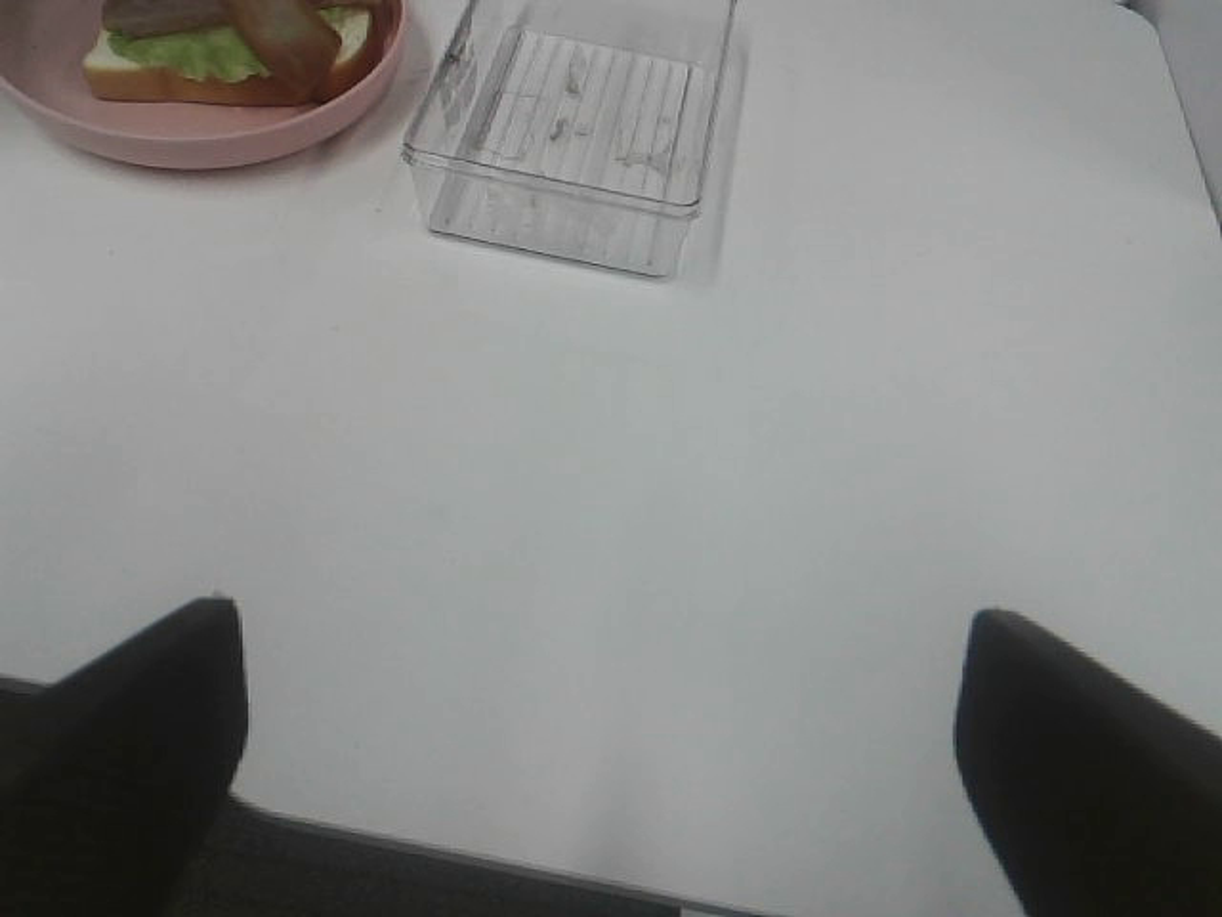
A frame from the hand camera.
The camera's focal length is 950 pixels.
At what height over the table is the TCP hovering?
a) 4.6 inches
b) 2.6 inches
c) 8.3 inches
c
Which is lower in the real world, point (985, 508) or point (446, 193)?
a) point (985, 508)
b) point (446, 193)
a
